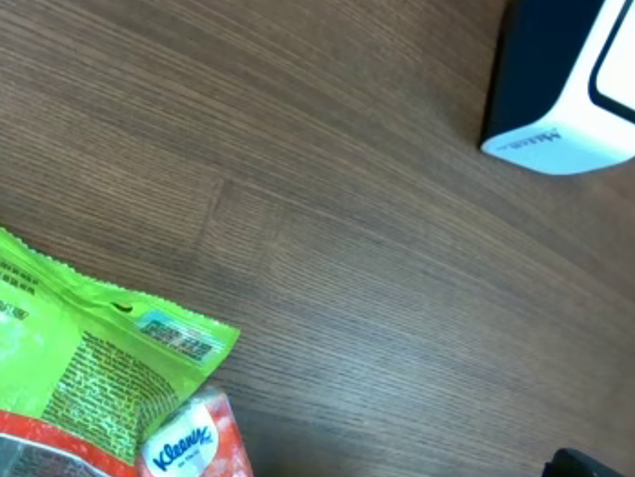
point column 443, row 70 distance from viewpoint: 36 centimeters
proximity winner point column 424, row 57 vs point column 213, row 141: point column 213, row 141
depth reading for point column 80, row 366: 21 centimeters
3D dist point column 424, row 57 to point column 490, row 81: 6 centimeters
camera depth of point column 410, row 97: 35 centimeters
